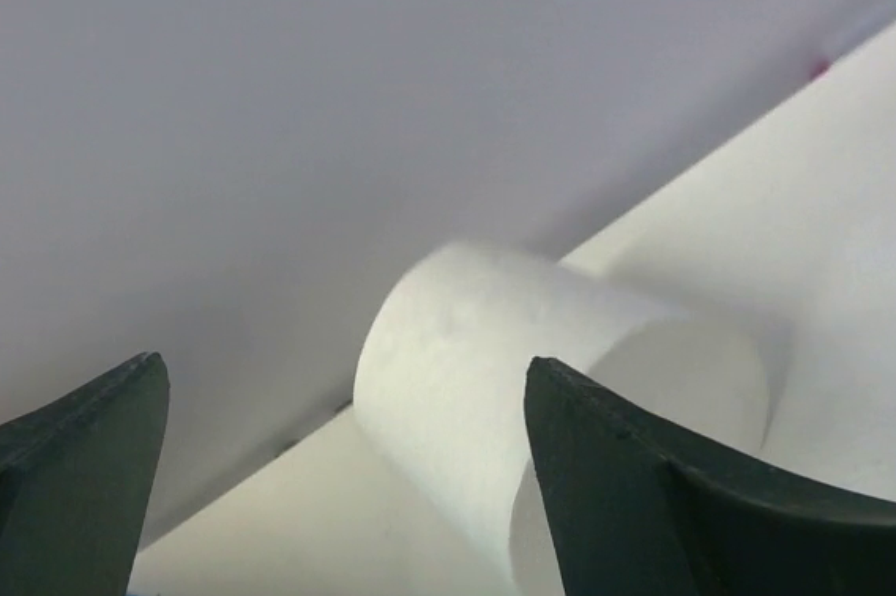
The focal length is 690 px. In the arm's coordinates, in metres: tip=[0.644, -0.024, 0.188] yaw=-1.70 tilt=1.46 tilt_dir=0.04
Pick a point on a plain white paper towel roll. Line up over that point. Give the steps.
Plain white paper towel roll: at (488, 308)
Spot straight below the gripper: (759, 471)
Error right in the image ≈ -0.030 m
Error up in the image ≈ 0.048 m
Image right, in the arm's axes = (cos(yaw), sin(yaw)) = (cos(-1.70), sin(-1.70)) = (-0.129, -0.992)
Image up, in the arm's axes = (-sin(yaw), cos(yaw)) = (0.992, -0.129)
Move = error right · image right + error up · image up = -0.030 · (-0.129, -0.992) + 0.048 · (0.992, -0.129) = (0.051, 0.024) m
Target = tip + move = (0.644, -0.024) + (0.051, 0.024) = (0.695, 0.000) m
Distance to move = √(0.051² + 0.024²) = 0.056 m
Lined up already (within 0.02 m)? 0.056 ≥ 0.02, so no
